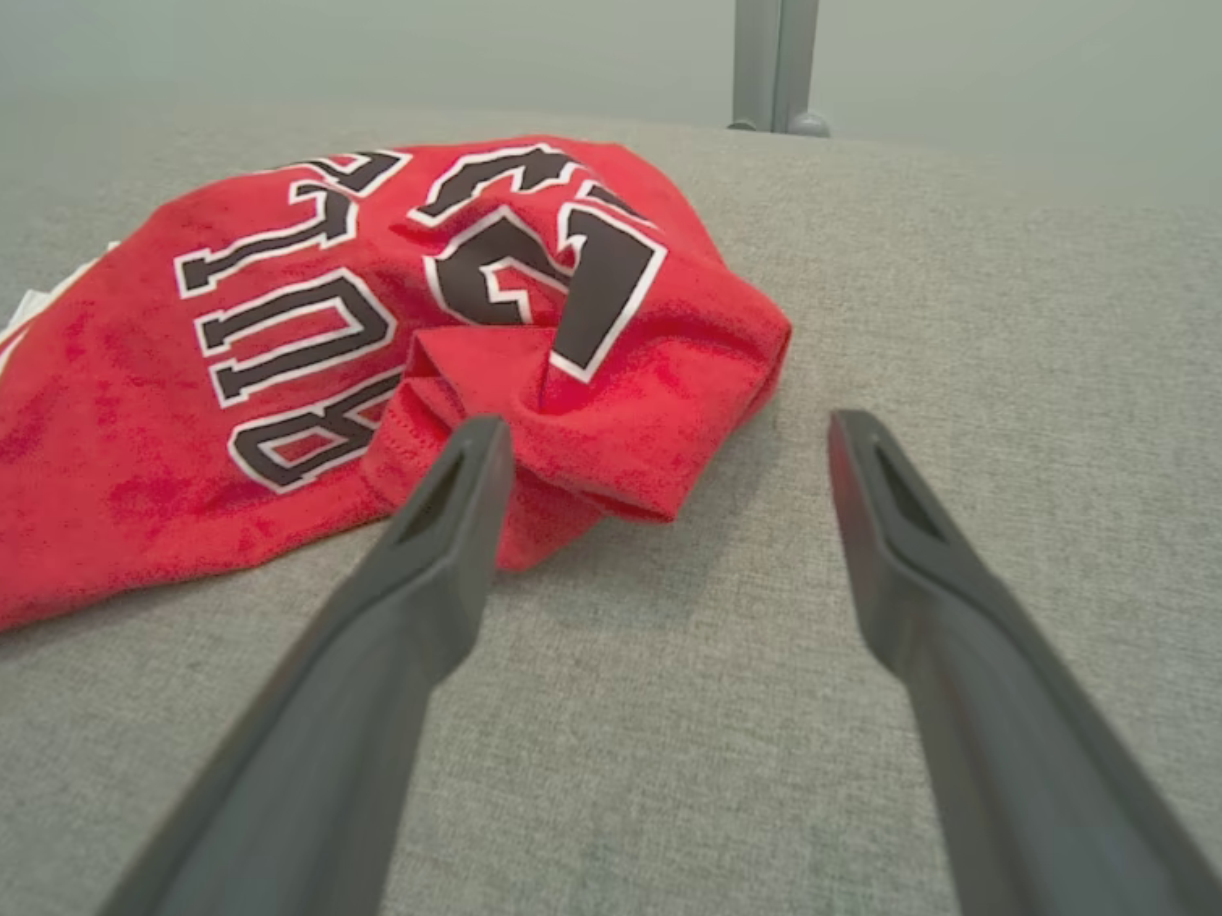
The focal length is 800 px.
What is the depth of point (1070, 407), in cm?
25.4
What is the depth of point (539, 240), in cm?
20.1
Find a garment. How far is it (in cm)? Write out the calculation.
Pixel: (204, 411)
Endpoints: (197, 191), (267, 558)
Size in pixels = sqrt((267 - 197)^2 + (558 - 191)^2) = 374 px
Real size: about 11.0 cm
Depth = focal length * real size / size in pixels = 800 * 11.0 / 374 = 23.5 cm
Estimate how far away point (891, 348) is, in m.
0.276
